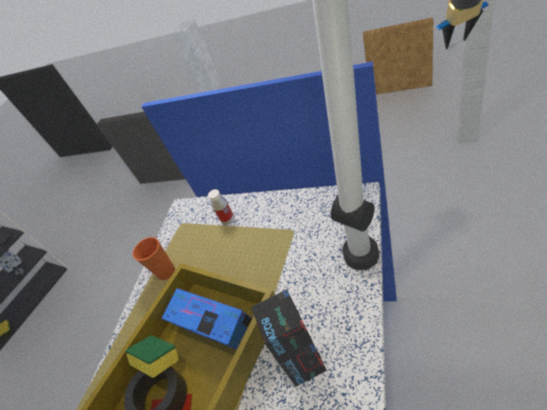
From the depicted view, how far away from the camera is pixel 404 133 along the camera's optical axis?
2444mm

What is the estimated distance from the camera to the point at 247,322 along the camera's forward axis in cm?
79.6

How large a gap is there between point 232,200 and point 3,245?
1.761 metres

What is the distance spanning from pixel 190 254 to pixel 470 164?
1.757 m

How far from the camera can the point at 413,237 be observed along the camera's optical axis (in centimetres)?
190.1

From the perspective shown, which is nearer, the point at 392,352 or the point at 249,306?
the point at 249,306

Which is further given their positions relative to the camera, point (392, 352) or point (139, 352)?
point (392, 352)

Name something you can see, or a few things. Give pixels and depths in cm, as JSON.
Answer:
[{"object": "cup", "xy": [156, 260], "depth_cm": 93.1}, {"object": "sponge", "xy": [152, 355], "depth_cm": 73.4}]

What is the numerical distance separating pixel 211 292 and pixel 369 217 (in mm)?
426

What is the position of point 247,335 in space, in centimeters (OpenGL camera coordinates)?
(-5.1, -25.5, -73.7)

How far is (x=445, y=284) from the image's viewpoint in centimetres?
168.7

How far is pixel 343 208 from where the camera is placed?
74.0cm

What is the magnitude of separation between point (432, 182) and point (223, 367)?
5.637 feet

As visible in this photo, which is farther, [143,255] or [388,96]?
[388,96]

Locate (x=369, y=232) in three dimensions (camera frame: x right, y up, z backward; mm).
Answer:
(233, -67, -913)

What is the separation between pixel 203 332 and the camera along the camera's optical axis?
774mm

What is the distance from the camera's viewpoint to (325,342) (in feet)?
2.501

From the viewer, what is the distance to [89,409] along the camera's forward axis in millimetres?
732
